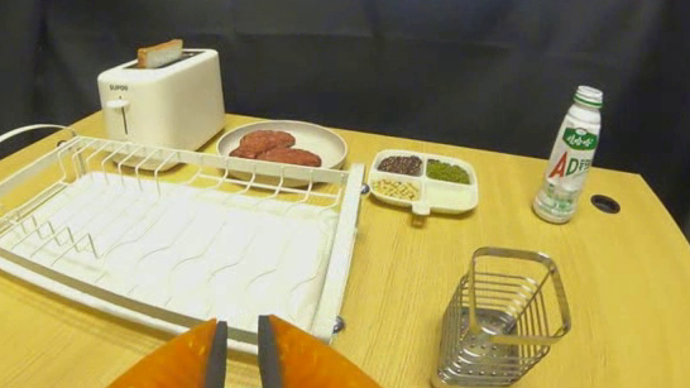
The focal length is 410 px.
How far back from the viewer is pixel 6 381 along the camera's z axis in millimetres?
216

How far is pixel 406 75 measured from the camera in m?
0.79

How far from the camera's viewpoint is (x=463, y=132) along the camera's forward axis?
2.728 ft

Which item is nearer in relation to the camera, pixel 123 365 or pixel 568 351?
pixel 123 365

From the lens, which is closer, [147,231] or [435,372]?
[435,372]

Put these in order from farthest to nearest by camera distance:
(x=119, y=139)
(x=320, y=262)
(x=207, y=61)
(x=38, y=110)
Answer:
1. (x=38, y=110)
2. (x=207, y=61)
3. (x=119, y=139)
4. (x=320, y=262)

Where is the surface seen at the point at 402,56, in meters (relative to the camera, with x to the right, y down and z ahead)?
(0.123, -0.302, 0.767)

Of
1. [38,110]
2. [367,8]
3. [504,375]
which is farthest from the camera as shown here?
[38,110]

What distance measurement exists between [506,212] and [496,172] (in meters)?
0.14

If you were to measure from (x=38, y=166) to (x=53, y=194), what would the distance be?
0.208 ft

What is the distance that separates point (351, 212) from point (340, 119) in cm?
52.4

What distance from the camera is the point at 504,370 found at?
26.4 centimetres

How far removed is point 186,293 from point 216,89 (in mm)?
440

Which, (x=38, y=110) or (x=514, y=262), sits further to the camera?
(x=38, y=110)

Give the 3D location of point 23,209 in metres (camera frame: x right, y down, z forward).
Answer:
(-0.414, 0.033, 0.423)

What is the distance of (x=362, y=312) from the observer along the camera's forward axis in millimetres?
364

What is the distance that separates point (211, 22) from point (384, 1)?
36.0 cm

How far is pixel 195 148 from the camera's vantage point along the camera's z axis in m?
0.62

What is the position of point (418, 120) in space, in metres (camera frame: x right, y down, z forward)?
(0.156, -0.167, 0.832)

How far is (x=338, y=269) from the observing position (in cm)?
31.0

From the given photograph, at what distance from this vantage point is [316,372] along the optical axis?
0.357ft

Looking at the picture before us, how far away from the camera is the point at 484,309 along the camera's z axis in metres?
0.36

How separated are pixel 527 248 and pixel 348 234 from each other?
0.26 meters
